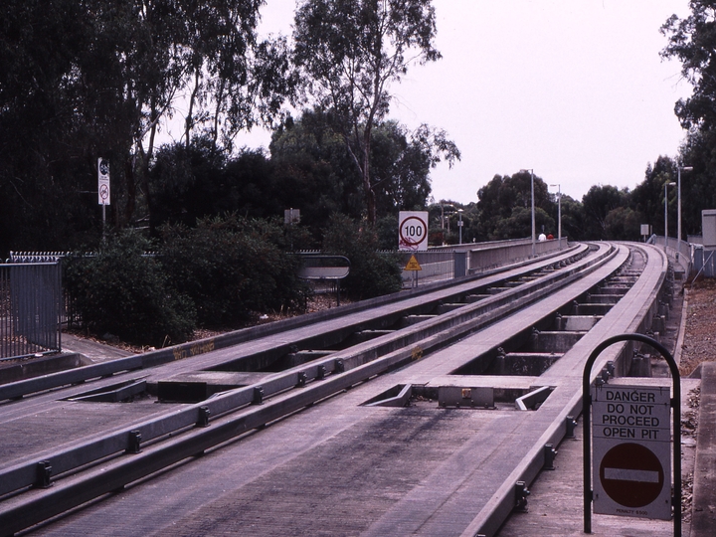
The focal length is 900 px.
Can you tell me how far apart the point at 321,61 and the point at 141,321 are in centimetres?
3727

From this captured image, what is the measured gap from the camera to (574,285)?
33.3m

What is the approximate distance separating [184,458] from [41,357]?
6259 millimetres

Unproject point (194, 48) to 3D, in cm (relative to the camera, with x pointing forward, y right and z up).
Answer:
(4256, -772, 1039)

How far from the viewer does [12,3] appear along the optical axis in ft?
96.5

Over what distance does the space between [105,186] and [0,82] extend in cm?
1096

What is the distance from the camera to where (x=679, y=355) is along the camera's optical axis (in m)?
19.5

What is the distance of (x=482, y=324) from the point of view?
20.5 meters

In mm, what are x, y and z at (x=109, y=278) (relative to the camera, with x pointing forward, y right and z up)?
(16737, -4600, -194)

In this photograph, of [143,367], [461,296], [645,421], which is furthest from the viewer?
[461,296]

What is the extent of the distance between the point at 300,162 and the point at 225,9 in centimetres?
1502

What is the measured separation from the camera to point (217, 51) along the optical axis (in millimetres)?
43988

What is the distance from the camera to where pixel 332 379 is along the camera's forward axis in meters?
12.1

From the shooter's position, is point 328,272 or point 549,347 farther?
point 328,272

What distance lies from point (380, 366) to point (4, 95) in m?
23.0

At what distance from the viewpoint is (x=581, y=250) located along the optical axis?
74494 mm

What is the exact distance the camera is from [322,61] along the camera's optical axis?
51.9m

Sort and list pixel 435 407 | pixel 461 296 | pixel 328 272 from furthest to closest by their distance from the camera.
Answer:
pixel 461 296
pixel 328 272
pixel 435 407

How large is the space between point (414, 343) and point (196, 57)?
2905cm

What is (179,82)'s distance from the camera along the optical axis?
1727 inches

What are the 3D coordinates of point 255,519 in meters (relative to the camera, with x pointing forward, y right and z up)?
(6.63, -0.76, -1.85)

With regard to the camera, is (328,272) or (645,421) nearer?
(645,421)

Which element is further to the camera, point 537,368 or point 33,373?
point 537,368
